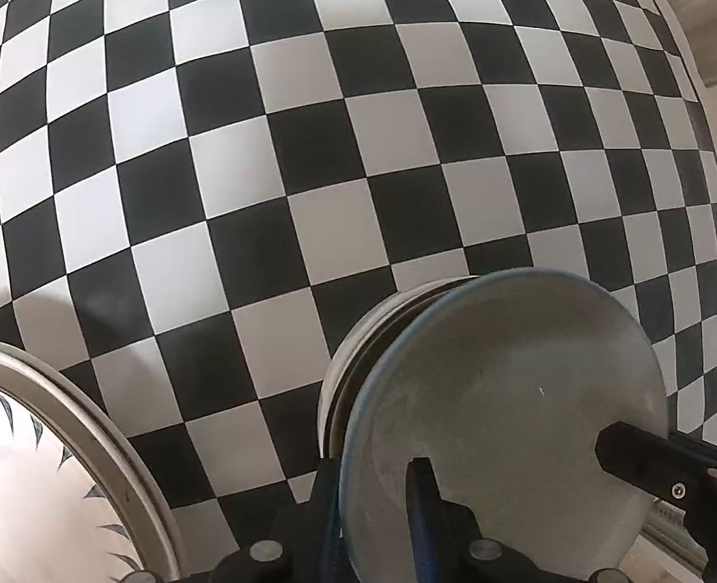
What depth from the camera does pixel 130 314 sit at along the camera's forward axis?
18.4 cm

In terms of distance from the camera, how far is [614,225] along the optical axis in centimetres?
22.8

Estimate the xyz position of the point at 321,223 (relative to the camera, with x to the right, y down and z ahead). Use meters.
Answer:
(-0.018, -0.033, 0.199)

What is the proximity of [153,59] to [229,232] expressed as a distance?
11.0cm

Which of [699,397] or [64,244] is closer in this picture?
[64,244]

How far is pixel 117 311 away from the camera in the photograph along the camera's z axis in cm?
18.2

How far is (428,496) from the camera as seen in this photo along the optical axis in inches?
3.61

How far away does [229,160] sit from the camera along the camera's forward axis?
191 millimetres

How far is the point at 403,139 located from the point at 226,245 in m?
0.10

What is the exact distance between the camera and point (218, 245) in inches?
7.53

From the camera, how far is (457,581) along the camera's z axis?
0.06 meters

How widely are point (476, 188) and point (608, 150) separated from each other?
0.347 ft

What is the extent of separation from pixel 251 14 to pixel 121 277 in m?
0.15

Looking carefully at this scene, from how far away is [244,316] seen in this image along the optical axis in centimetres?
19.3

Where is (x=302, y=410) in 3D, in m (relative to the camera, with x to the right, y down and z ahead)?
(-0.028, 0.058, 0.198)

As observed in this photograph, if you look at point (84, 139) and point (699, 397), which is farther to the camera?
point (699, 397)

